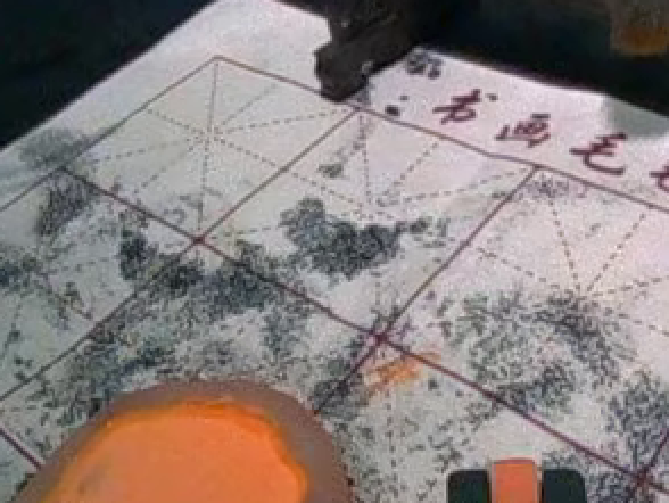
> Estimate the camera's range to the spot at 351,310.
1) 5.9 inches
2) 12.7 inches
2)
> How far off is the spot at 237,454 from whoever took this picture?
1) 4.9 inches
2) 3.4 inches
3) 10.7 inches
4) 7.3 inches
3)
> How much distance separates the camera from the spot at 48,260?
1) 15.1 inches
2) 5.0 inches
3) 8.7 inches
1)
